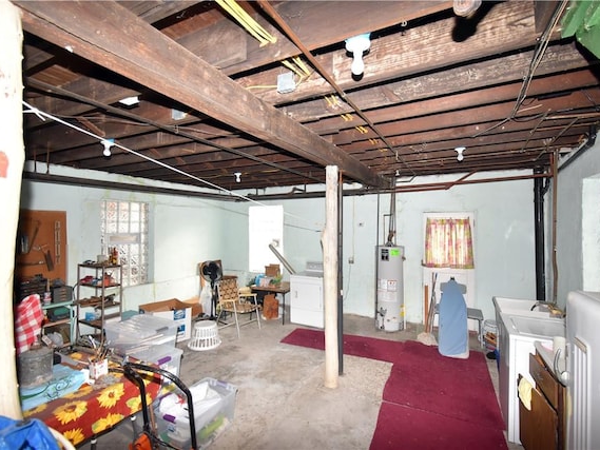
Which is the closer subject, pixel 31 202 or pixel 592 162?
pixel 592 162

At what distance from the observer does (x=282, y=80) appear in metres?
1.93

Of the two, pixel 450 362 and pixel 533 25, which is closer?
pixel 533 25

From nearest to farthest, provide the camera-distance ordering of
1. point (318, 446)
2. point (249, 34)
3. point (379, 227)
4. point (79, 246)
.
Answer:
point (249, 34)
point (318, 446)
point (79, 246)
point (379, 227)

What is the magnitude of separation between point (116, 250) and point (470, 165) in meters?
6.09

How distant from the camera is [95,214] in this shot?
16.7ft

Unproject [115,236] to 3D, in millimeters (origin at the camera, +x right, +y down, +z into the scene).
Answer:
(-3315, 209, 5505)

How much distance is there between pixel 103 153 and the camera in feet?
12.2

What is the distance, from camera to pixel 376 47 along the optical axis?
1724mm

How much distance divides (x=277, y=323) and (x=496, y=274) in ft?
13.4

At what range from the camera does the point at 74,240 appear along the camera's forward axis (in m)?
4.79

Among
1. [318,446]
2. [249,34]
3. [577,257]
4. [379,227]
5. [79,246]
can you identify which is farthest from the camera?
[379,227]

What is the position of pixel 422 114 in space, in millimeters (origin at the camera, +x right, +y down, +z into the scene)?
(980, -885, 2365)

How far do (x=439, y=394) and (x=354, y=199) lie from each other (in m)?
3.92

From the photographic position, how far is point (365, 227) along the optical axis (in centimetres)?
623

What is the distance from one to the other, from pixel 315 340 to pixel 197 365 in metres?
1.85

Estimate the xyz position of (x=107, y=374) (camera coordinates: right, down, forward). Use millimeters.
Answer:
(-1317, 1025, 2093)

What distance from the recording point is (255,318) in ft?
20.2

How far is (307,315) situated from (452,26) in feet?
16.4

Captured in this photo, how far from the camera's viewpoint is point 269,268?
668cm

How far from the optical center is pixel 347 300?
20.9ft

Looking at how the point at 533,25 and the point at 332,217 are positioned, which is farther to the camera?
the point at 332,217

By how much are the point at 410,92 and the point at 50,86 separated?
7.74 ft
